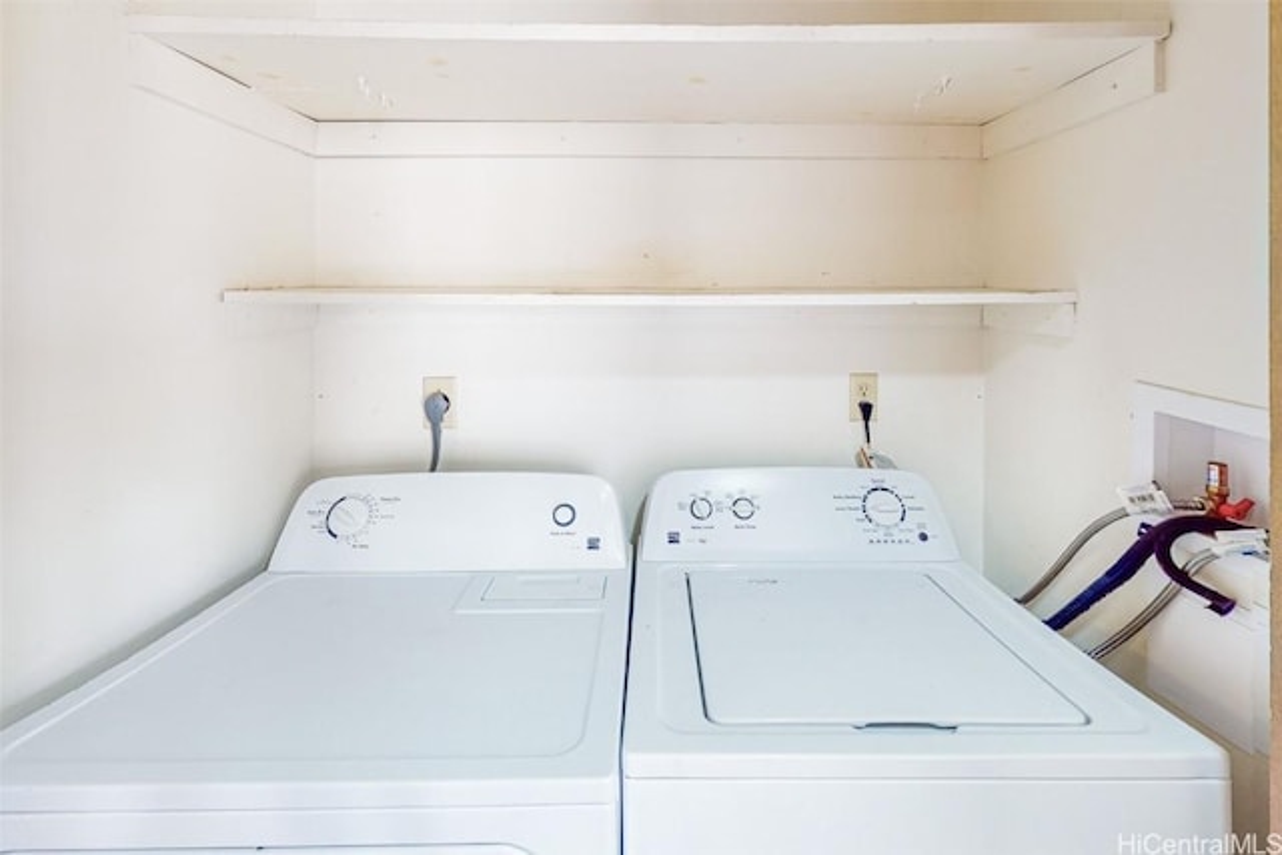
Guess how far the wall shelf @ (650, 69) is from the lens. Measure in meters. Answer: 1.38 m
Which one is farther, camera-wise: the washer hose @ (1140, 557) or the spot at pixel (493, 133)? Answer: the spot at pixel (493, 133)
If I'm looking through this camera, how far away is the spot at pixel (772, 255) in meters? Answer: 1.80 m
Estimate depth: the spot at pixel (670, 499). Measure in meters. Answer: 1.62 m
